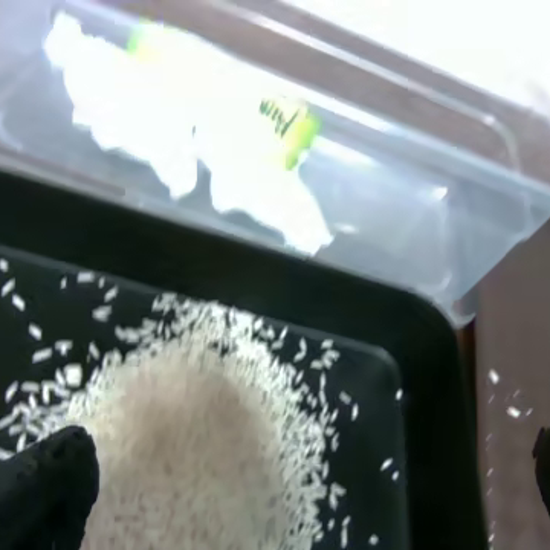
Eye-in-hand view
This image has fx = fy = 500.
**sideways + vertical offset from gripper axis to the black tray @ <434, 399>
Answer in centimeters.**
5.9 right / 8.6 down

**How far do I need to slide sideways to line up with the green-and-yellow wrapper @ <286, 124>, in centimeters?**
1.7 left

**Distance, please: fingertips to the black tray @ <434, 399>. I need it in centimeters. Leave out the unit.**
15.6

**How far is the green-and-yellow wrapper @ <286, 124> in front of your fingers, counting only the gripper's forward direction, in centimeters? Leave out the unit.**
25.2

